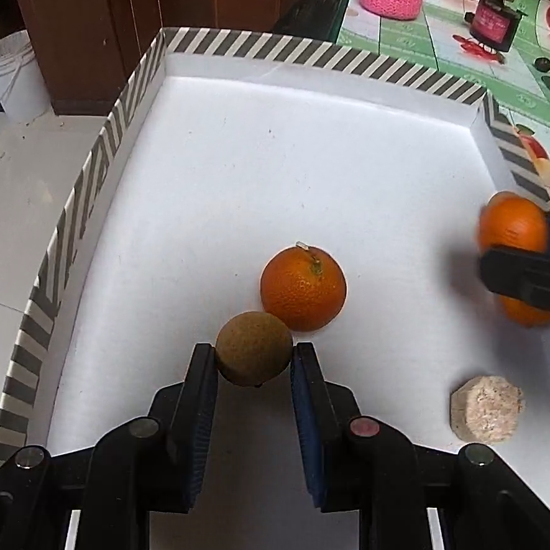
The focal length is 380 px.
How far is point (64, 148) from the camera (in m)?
1.327
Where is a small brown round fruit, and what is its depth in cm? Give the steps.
Location: (255, 340)
Edge pixels: (215, 348), (291, 348)
Apparent span = 291 − 215 = 76 px
Real span ≈ 2.3 cm
Distance = focal length × real span ÷ apparent span = 380 × 2.3 ÷ 76 = 11.5 cm
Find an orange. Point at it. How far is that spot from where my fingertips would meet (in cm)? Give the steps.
Where the fingertips would meet: pixel (252, 355), depth ≈ 13.1 cm
Orange: pixel (303, 287), depth ≈ 12.8 cm
Ahead = object depth − fingertip depth = 12.8 − 13.1 = -0.3 cm
Right of the fingertips ≈ 1.7 cm
Down from the fingertips ≈ -2.4 cm
Straight-line distance = √(ahead² + right² + down²) = √((-0.3)² + 1.7² + (-2.4)²) = 3.0 cm
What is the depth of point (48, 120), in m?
1.441
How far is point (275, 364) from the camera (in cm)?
11.2
